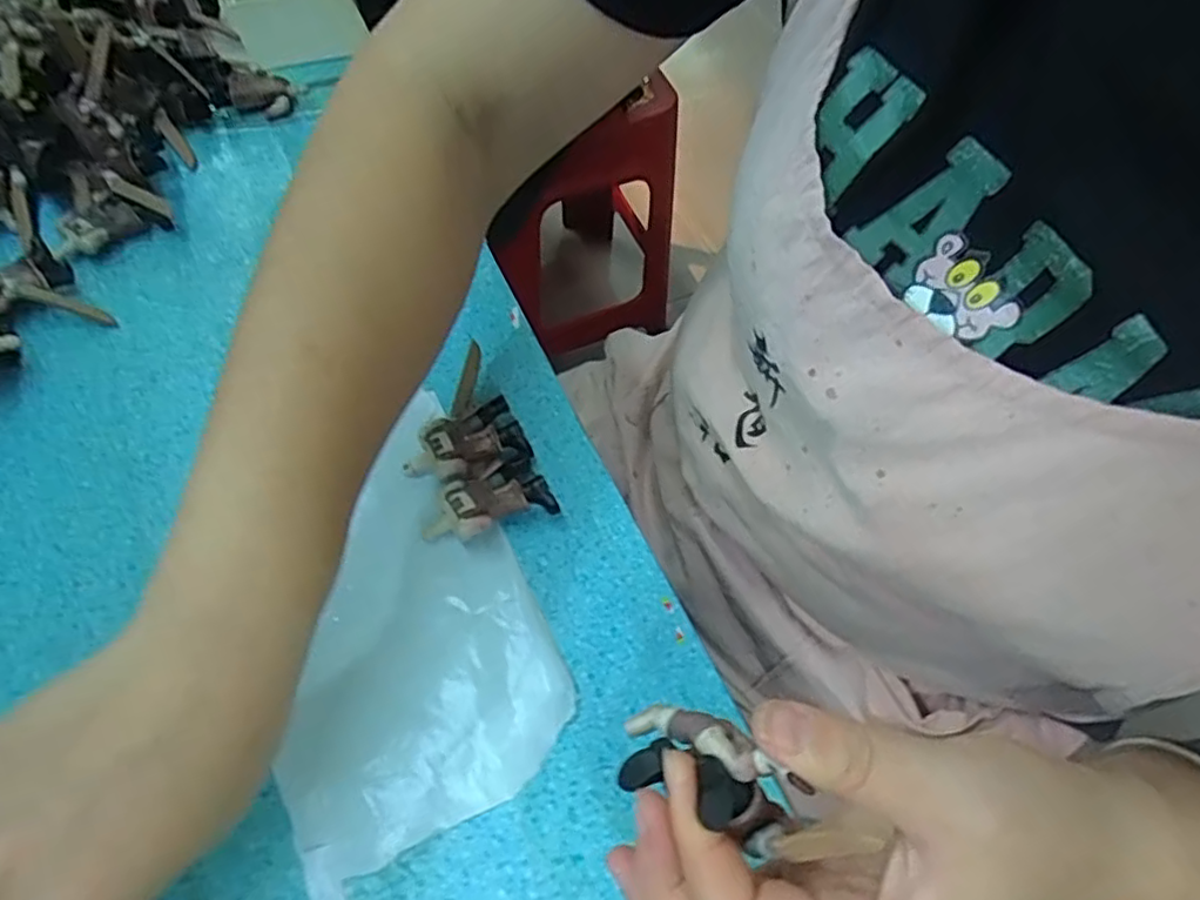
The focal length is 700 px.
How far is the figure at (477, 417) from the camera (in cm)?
35.2
